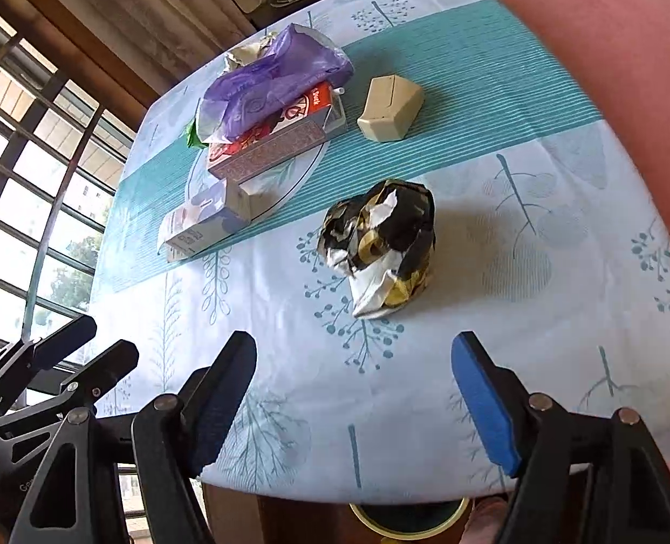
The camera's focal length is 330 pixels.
> Which one is closer up, point (85, 307) or point (571, 186)?
point (571, 186)
> From this vantage point, how far off is point (174, 437)? A rough figure will do. Don't use digits.
seven centimetres
> Compute the depth of point (390, 98) in camera coordinates. A rough figure will do. Don't use digits.
twenty-five centimetres
> Report the depth value at point (497, 15). A rough figure will do. Don't use digits.
twenty-six centimetres
> What's the distance to point (277, 382) from the camera position? A rough figure will do. Don't use digits.
twenty-four centimetres
> Please estimate how far point (85, 307) lies from point (497, 15). A rough figure will do. Don't use digits.
ninety-seven centimetres
> what is distance between point (231, 34) and point (390, 98)
A rough figure will do. Don't use digits.
one hundred five centimetres
> Report the depth value at point (231, 34). A rough figure will do. Don't use digits.
ninety-two centimetres
